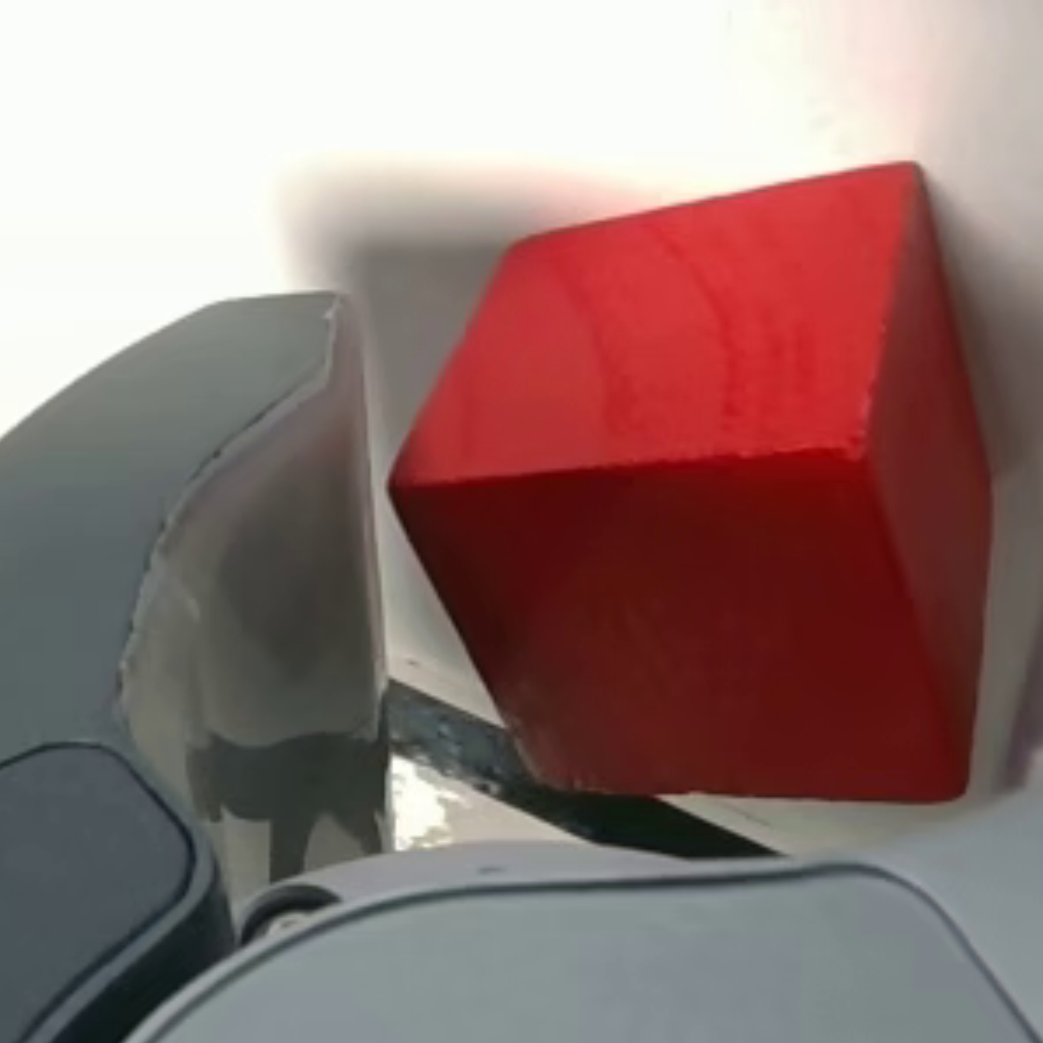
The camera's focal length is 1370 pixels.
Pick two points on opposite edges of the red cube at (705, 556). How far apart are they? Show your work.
Real span ~ 5.3 cm
Opposite edges: (637, 216), (753, 796)
Apparent span = sqrt((753 - 637)**2 + (796 - 216)**2) = 591 px
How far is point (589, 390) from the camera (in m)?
0.111
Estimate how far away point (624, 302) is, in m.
0.119
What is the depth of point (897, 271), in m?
0.107
